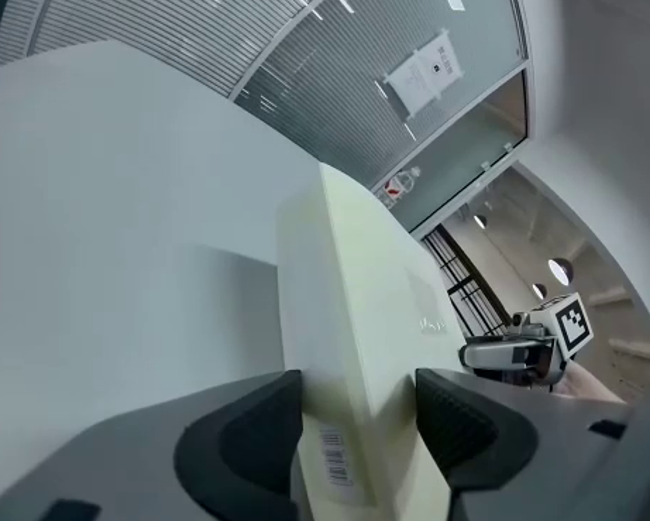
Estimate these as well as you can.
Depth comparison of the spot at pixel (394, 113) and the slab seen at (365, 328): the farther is the spot at pixel (394, 113).
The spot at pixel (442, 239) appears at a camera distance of 233.7 centimeters.
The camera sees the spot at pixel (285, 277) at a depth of 11.4 centimeters.
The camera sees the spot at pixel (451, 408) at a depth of 5.6 centimeters.
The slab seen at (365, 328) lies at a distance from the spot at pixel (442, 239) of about 266.3 centimeters.
